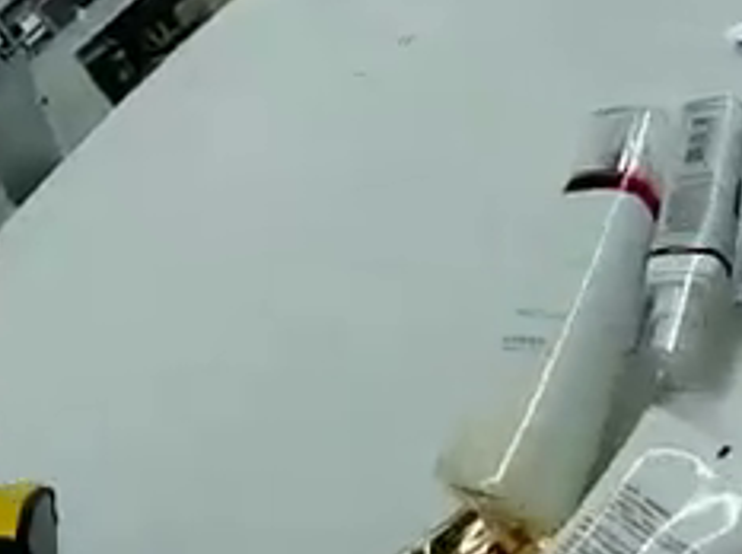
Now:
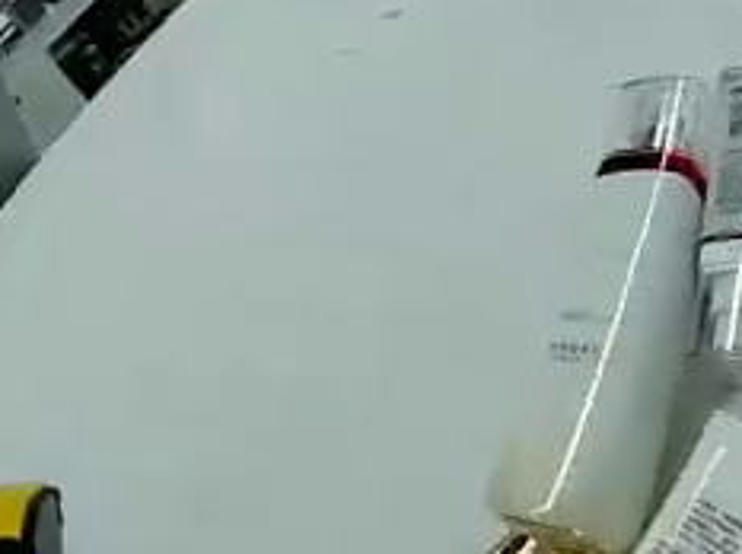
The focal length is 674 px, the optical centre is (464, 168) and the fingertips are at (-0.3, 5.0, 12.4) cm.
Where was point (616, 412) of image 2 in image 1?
[561, 402]
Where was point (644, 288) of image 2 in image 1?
[596, 293]
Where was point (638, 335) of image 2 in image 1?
[586, 335]
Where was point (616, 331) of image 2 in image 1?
[567, 331]
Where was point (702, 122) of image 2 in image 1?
[663, 149]
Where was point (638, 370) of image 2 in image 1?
[583, 365]
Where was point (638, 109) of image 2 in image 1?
[609, 135]
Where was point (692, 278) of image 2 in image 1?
[638, 286]
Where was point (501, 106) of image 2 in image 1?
[492, 129]
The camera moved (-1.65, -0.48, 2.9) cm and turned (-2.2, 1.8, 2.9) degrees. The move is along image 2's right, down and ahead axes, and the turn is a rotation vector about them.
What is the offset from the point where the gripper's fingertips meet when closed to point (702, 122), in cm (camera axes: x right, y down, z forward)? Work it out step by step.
Match in image 1: (663, 149)
Lens distortion: too large to triangulate
Estimated depth ≈ 23.3 cm
Right of the camera ≈ 8.6 cm
Down from the camera ≈ -1.7 cm
From the fingertips = (right, down, depth) - fingertips = (8.6, -1.7, 23.3) - (-0.3, 5.0, 12.4) = (8.9, -6.7, 10.9) cm
Between the fingers? no
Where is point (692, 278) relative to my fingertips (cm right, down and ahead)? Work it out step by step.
Match in image 1: (638, 286)
Lens distortion: too large to triangulate
Estimated depth ≈ 19.7 cm
Right of the camera ≈ 7.0 cm
Down from the camera ≈ 3.4 cm
From the fingertips = (right, down, depth) - fingertips = (7.0, 3.4, 19.7) - (-0.3, 5.0, 12.4) = (7.3, -1.6, 7.3) cm
Between the fingers? no
